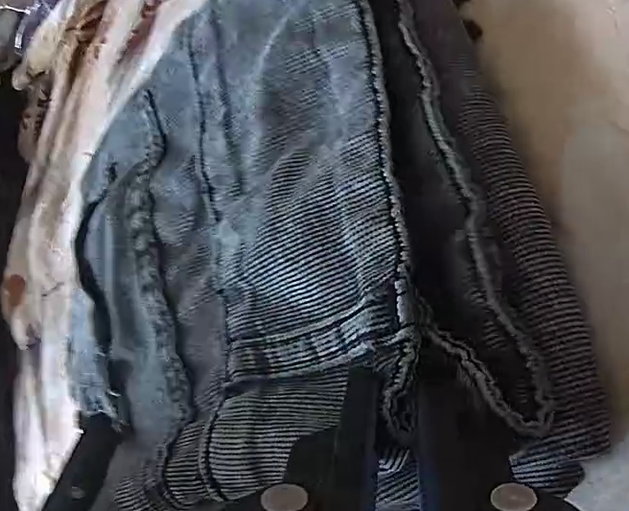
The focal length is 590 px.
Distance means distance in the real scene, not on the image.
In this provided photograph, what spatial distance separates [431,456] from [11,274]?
0.685m

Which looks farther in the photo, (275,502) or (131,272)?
(131,272)

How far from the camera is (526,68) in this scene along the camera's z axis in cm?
14.3

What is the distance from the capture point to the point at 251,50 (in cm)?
18.6

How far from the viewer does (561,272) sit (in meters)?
0.116

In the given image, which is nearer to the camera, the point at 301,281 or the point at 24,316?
the point at 301,281

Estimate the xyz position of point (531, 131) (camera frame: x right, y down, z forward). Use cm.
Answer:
(5.4, -3.1, 13.9)

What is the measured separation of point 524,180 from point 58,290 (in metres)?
0.481

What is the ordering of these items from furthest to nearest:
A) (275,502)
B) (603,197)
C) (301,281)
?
(301,281) → (603,197) → (275,502)

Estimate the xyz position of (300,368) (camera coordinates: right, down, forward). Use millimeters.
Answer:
(-4, 28, 142)

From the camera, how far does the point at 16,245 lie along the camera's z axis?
65.7 cm

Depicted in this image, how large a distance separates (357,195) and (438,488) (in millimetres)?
72

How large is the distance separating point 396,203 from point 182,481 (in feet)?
0.323

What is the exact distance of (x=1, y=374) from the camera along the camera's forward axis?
2.178ft

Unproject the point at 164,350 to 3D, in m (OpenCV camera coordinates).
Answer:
(-0.052, 0.033, 0.197)

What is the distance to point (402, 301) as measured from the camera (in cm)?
11.6

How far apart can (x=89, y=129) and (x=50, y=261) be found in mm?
134

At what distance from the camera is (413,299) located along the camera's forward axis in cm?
11.5

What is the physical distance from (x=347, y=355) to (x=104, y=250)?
15.0cm

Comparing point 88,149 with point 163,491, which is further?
point 88,149

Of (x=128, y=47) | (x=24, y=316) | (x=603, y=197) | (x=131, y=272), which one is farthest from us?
(x=24, y=316)

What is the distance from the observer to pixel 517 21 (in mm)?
148

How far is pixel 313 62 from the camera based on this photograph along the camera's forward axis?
0.160 m
